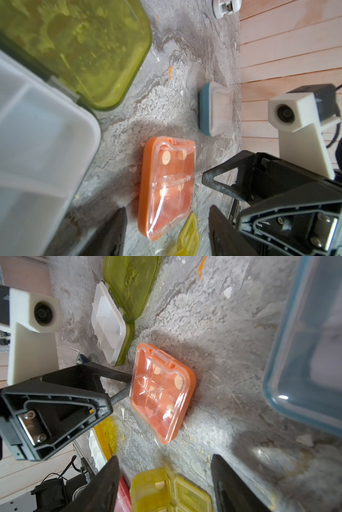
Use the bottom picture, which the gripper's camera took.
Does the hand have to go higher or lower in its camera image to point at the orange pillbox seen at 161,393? up
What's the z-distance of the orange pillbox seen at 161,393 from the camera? 13.1cm
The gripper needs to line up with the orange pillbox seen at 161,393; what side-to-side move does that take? left: 0.7cm
